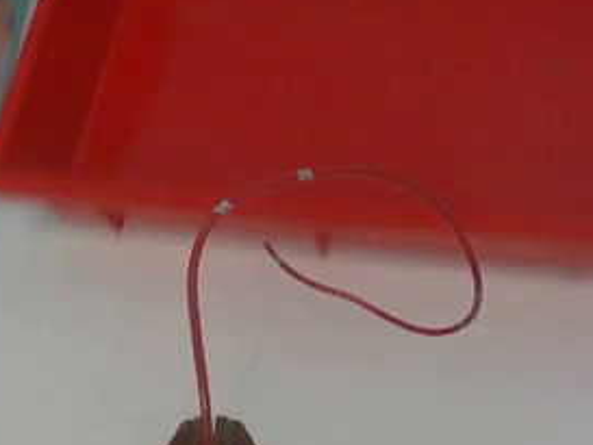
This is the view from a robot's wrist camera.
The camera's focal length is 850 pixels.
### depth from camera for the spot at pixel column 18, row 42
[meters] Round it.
Close to 0.65 meters.

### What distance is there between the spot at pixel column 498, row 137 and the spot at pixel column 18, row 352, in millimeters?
Best guess: 350 millimeters.

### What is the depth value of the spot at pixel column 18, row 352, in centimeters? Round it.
57 centimeters or so.

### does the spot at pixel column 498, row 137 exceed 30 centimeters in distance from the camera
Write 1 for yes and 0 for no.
1

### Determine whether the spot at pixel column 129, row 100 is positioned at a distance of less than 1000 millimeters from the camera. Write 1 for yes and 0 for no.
1

